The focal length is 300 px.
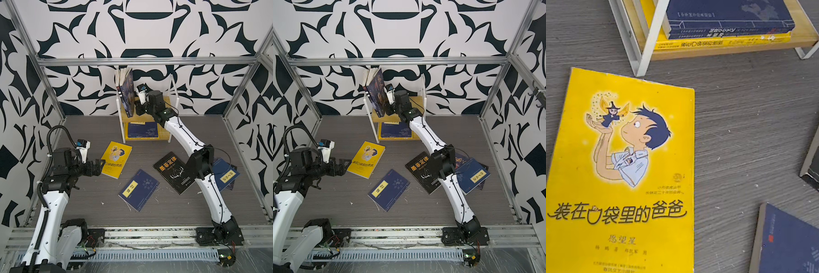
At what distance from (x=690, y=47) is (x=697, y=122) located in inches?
3.37

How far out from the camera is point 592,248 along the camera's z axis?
0.846ft

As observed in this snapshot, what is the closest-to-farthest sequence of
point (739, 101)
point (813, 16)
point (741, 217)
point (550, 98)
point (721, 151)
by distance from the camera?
1. point (550, 98)
2. point (741, 217)
3. point (721, 151)
4. point (739, 101)
5. point (813, 16)

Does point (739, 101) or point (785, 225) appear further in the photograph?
point (739, 101)

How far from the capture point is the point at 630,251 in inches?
10.54

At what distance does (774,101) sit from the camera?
0.447m

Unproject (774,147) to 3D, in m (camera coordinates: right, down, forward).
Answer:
(0.116, 0.015, 0.408)

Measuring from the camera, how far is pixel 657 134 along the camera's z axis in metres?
0.332

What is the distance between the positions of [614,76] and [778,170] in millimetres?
229

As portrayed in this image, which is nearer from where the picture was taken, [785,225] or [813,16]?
[785,225]

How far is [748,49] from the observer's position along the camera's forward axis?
430 mm

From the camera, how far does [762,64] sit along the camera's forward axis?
0.475 meters

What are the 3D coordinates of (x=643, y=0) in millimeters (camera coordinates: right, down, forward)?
(-48, -149, 365)

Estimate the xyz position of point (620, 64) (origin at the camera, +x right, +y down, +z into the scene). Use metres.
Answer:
(-0.080, -0.084, 0.381)

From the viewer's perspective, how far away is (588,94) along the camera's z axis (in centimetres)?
32.7

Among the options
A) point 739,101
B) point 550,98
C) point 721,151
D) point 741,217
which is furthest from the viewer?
point 739,101

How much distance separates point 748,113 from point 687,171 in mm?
142

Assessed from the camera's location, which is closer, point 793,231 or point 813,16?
point 793,231

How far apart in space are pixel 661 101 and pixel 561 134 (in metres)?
0.117

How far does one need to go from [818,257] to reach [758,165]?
0.375 feet

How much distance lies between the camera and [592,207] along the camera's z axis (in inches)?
10.84

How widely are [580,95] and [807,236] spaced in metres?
0.290

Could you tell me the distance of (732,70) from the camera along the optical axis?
44.5cm
